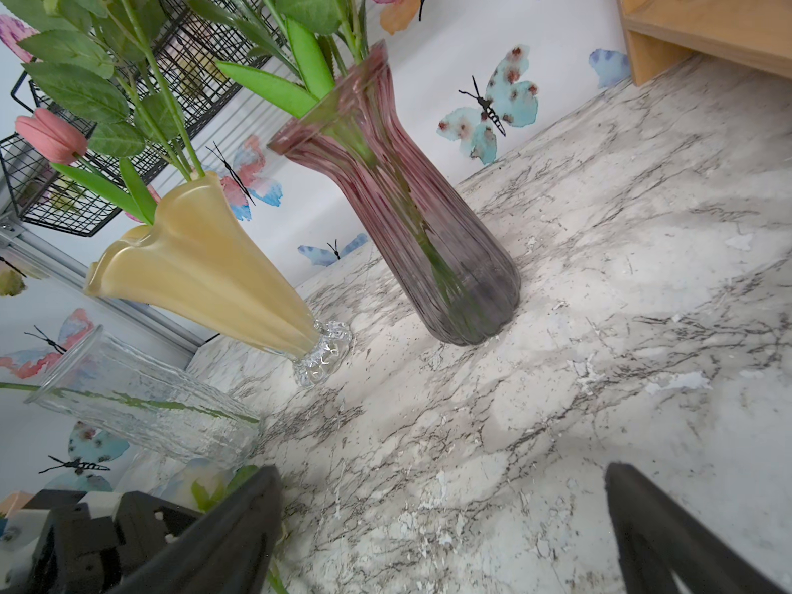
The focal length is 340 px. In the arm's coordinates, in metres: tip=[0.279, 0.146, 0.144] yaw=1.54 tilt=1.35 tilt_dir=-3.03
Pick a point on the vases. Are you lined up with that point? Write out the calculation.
Vases: pixel (422, 245)
Going straight down, the gripper lands at: (583, 584)
Gap right in the picture ≈ -0.032 m
Gap up in the picture ≈ 0.176 m
Picture right, in the arm's axes = (cos(yaw), sin(yaw)) = (cos(1.54), sin(1.54)) = (0.031, 1.000)
Picture up, in the arm's axes = (-sin(yaw), cos(yaw)) = (-1.000, 0.031)
Move = gap right * picture right + gap up * picture up = -0.032 * (0.031, 1.000) + 0.176 * (-1.000, 0.031) = (-0.177, -0.027) m
Goal = tip + move = (0.279, 0.146) + (-0.177, -0.027) = (0.102, 0.119) m
Length of the move = sqrt((-0.177)^2 + (-0.027)^2) = 0.179 m
Lined up (within 0.02 m)? 0.179 >= 0.02, so no
